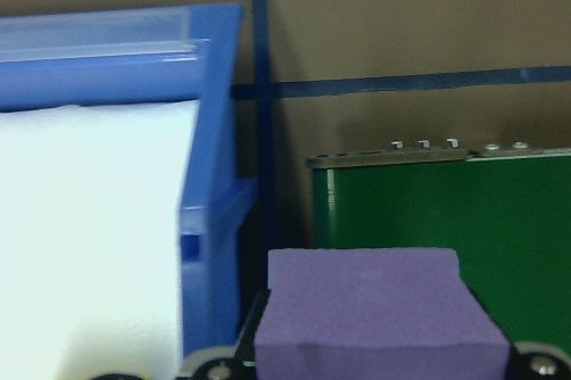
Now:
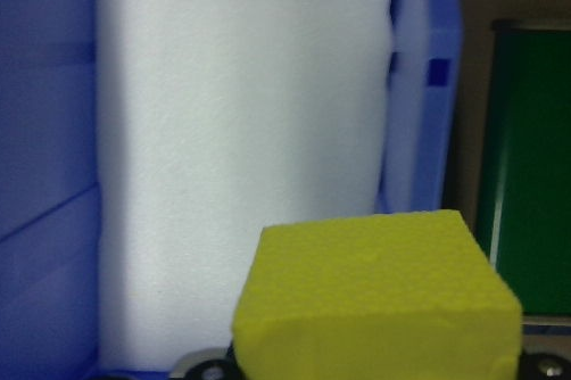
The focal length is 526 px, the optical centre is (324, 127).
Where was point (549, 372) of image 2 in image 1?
on the gripper
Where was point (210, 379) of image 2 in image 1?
on the gripper
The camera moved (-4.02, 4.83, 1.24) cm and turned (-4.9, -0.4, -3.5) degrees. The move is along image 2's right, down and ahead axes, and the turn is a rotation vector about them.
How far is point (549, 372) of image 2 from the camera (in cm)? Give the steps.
In image 1: it moves with the camera, so can't triangulate
Depth by eye ≈ 10.8 cm
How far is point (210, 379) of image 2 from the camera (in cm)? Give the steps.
In image 1: it moves with the camera, so can't triangulate
Depth by eye ≈ 10.7 cm
